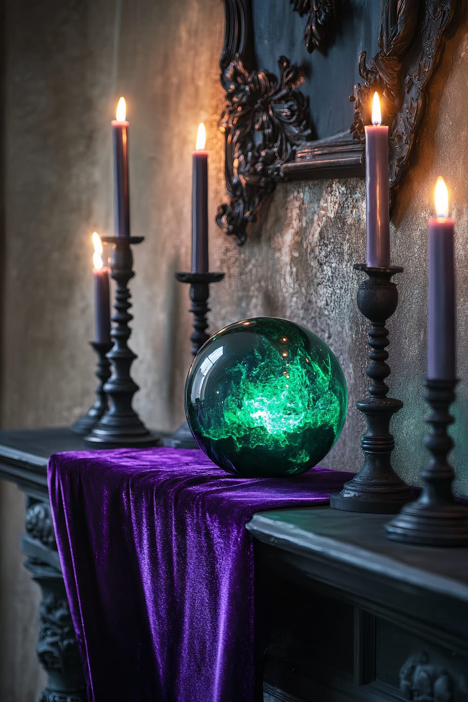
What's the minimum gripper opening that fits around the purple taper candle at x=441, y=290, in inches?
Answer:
0.8 inches
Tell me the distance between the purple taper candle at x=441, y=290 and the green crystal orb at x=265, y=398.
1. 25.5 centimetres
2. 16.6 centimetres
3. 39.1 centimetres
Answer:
1
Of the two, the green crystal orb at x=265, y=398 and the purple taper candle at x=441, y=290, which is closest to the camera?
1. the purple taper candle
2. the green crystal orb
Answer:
1
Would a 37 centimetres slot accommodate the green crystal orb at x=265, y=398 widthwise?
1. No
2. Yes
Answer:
2
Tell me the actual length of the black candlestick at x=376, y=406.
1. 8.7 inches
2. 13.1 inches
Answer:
1
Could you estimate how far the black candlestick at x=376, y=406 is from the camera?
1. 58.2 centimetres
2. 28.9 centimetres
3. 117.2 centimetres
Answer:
3
